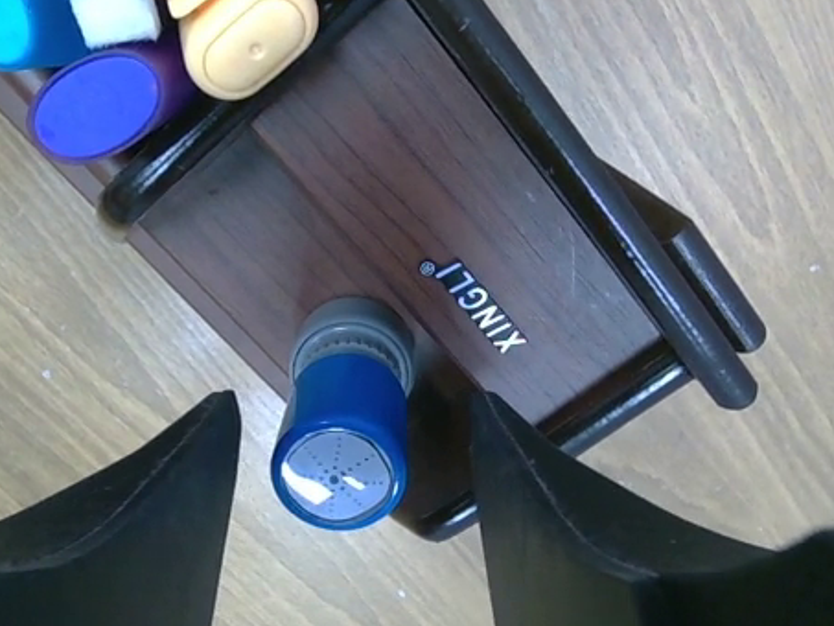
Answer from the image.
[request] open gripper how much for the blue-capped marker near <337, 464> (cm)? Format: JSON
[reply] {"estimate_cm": 2.3}
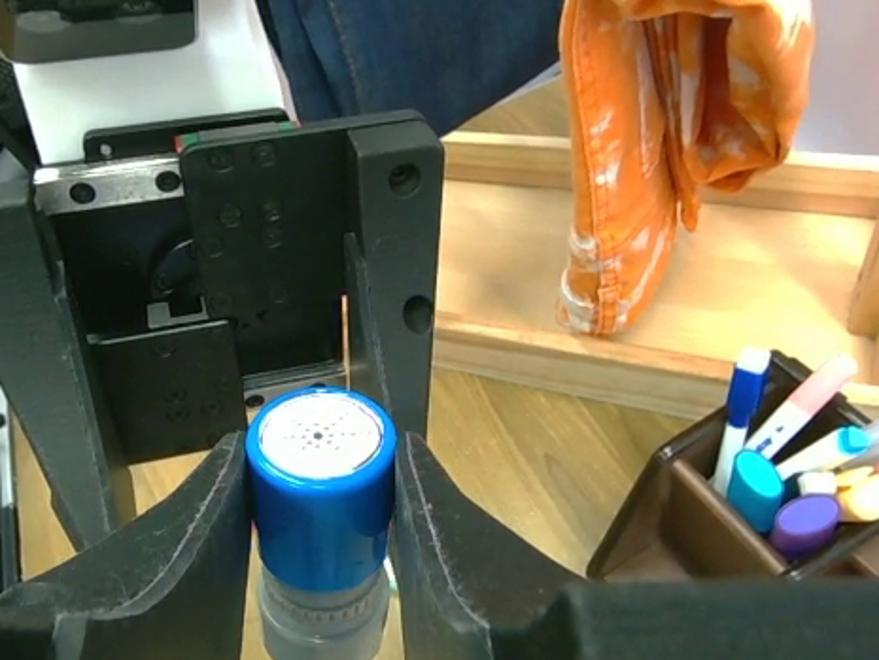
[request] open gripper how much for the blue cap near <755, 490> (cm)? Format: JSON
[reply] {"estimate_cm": 2.2}
